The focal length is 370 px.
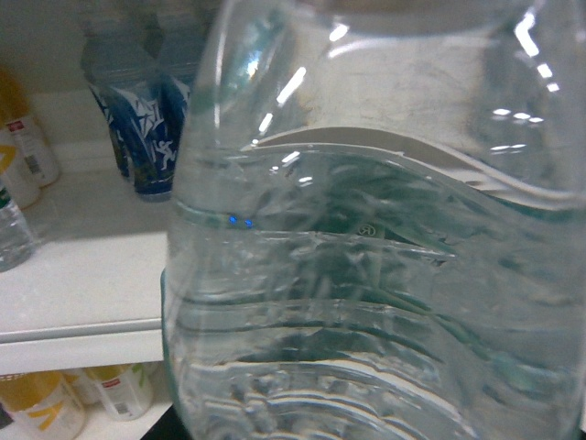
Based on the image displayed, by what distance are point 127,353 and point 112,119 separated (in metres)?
0.309

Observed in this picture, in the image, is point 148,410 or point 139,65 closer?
point 139,65

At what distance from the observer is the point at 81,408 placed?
533 mm

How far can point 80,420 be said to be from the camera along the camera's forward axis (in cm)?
52.9

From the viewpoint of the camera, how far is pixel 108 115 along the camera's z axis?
46.9cm

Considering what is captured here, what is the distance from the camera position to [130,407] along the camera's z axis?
20.56 inches

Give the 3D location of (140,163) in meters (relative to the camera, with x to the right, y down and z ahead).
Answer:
(-0.196, -0.081, 0.452)

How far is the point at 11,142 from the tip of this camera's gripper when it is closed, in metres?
0.559

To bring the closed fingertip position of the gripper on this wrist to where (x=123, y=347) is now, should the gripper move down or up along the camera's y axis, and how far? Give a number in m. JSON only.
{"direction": "down", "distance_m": 0.077}

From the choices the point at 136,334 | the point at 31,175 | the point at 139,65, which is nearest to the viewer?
the point at 136,334

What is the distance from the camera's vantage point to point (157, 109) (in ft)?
1.397

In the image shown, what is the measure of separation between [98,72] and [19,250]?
8.36 inches

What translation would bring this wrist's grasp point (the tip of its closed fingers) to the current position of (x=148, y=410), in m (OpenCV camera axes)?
(-0.238, 0.254, 0.454)

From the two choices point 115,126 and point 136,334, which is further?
point 115,126

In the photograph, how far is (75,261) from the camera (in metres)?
0.387

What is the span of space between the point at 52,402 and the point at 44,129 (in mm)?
392

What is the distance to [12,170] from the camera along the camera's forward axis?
0.479 metres

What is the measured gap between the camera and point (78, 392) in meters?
0.527

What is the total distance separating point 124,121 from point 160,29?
0.112 meters

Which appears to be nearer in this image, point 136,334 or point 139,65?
point 136,334

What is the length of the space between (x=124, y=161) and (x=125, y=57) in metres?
0.147

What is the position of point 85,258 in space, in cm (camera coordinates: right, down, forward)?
(-23.0, 3.2, 39.1)

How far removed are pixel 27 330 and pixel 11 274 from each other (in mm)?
100

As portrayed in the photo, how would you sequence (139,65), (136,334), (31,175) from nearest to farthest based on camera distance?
(136,334), (139,65), (31,175)

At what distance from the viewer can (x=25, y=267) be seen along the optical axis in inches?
15.11

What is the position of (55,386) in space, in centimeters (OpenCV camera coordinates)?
(-32.2, 20.8, 48.1)
